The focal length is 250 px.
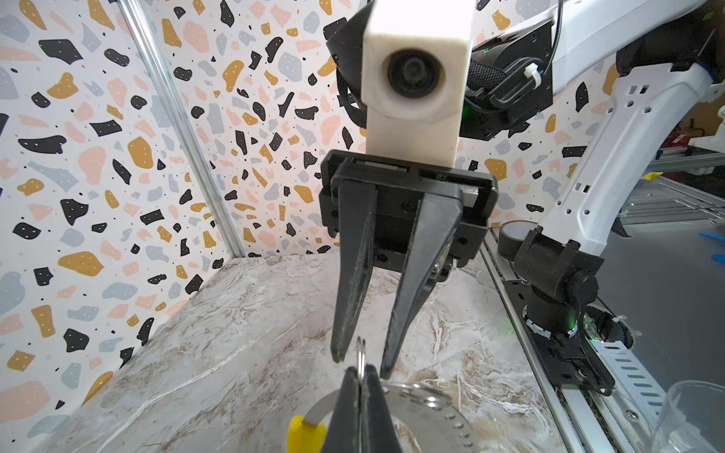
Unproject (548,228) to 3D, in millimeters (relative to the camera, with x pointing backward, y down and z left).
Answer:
(-343, -13, -259)

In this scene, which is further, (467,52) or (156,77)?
(156,77)

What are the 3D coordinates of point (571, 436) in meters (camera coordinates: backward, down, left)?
(-0.286, 0.209, -0.244)

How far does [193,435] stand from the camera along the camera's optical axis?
35.7 centimetres

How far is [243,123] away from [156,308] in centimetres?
47.1

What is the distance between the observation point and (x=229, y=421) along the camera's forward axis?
1.196ft

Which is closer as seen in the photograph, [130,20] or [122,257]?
[122,257]

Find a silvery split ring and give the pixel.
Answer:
(361, 348)

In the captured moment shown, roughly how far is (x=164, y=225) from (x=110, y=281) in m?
0.162

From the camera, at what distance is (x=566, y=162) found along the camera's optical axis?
58.1cm

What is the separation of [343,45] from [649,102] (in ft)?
1.080

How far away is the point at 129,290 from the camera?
540 millimetres

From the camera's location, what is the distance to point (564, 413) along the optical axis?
306 mm

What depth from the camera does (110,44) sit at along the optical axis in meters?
0.539

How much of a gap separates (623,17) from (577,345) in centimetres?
36.0

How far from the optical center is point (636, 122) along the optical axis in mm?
274

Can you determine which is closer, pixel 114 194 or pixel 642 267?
pixel 642 267

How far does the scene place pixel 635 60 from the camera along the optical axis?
27.9 cm
